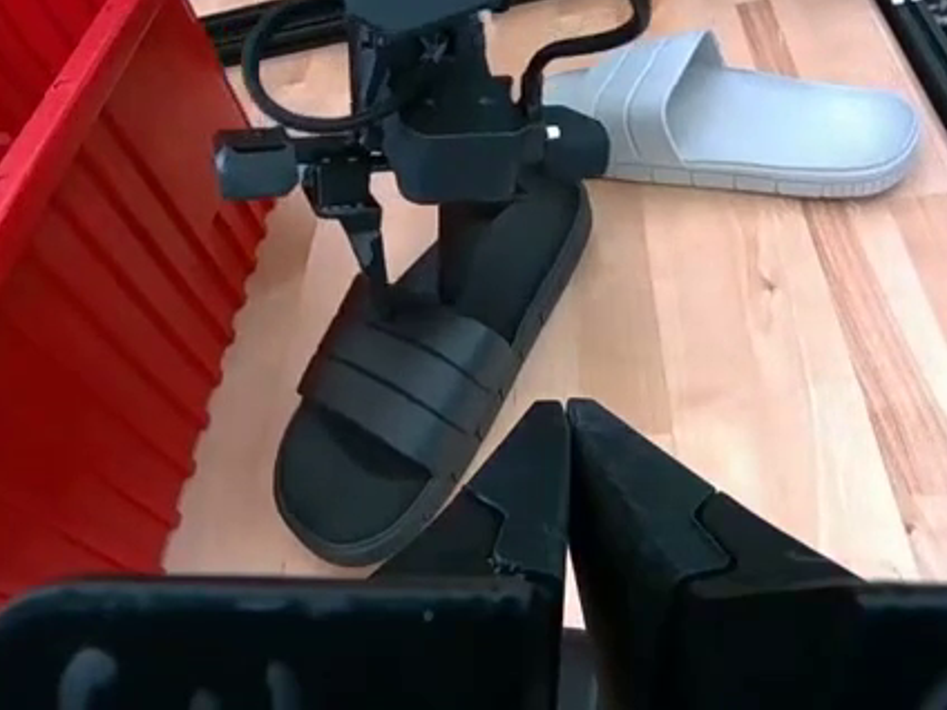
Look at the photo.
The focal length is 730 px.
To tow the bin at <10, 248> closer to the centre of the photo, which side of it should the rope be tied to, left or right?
right

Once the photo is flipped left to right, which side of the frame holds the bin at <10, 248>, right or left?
right

